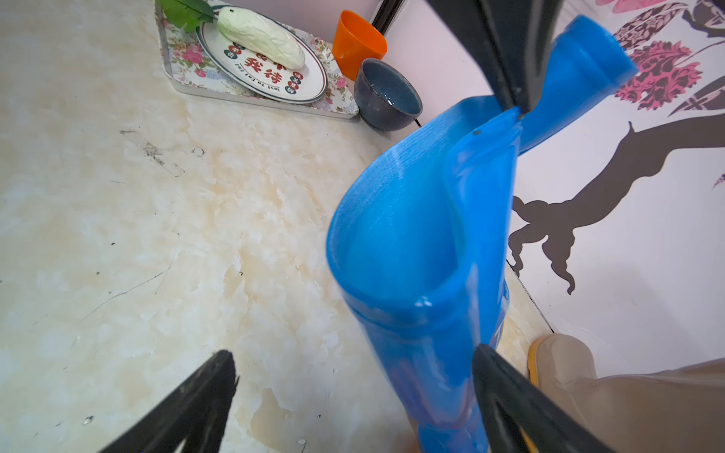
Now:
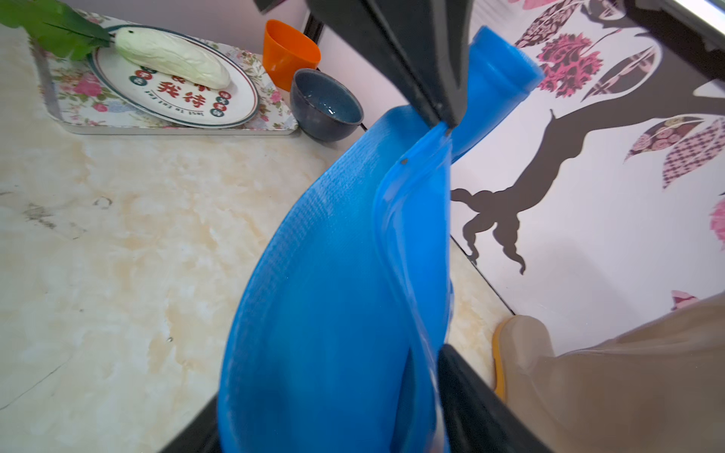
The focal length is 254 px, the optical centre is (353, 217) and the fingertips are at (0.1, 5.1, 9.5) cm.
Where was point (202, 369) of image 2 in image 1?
[263, 304]
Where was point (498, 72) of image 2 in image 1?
[590, 60]
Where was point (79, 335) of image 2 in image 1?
[175, 252]
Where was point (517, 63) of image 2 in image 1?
[612, 52]
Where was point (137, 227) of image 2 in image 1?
[222, 176]
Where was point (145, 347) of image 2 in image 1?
[222, 274]
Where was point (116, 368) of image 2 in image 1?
[200, 285]
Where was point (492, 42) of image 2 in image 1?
[589, 29]
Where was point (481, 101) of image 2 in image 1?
[561, 91]
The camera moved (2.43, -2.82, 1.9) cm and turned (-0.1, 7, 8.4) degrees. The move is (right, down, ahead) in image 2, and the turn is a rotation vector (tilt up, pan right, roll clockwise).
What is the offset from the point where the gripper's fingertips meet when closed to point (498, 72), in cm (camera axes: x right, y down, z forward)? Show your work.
Match in image 1: (590, 60)
Lens distortion: small
With the camera's turn undone = (590, 60) rotated by (0.1, -7, -8.4) degrees = (516, 46)
Shift in y = 46 - 72 = -26 px
Pixels from centre = 46 - 217 = -171 px
Depth = (focal length × move down - pixels from centre × move ahead) / shift = (254 × (-2.82) - (-171) × 1.9) / (-26) = (-716.28 - (-324.9)) / (-26) = -391.38 / (-26) = 15.1 cm
Right of the camera ≈ 8.7 cm
Down from the camera ≈ -8.1 cm
From the fingertips = (right, down, depth) - fingertips = (8.7, -8.1, 15.1) - (0.1, 5.1, 9.5) = (8.6, -13.2, 5.6) cm
Between the fingers? no
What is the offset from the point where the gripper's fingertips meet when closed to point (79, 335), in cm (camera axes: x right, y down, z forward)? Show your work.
Match in image 1: (175, 252)
Lens distortion: small
With the camera's turn undone = (175, 252) rotated by (0.1, -7, -8.4) degrees = (132, 286)
Shift in x = 132 - 79 = 53 px
Pixels from centre = 132 - 353 = -221 px
Depth = (focal length × move right - pixels from centre × move ahead) / shift = (254 × 2.43 - (-221) × 1.9) / 53 = (617.22 - (-419.9)) / 53 = 1037.12 / 53 = 19.6 cm
Right of the camera ≈ -21.1 cm
Down from the camera ≈ 8.6 cm
From the fingertips = (right, down, depth) - fingertips = (-21.1, 8.6, 19.6) - (0.1, 5.1, 9.5) = (-21.2, 3.5, 10.1) cm
Between the fingers? no
